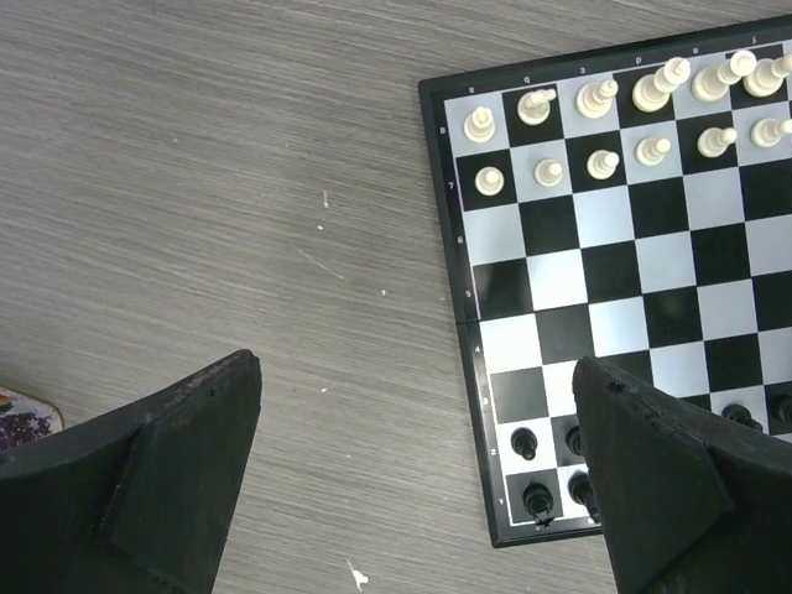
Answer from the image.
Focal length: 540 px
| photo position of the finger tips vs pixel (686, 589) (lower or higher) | higher |
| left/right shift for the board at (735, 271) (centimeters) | 18.2 to the right |
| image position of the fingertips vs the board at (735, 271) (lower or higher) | lower |
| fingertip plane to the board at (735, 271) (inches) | 5.0 |
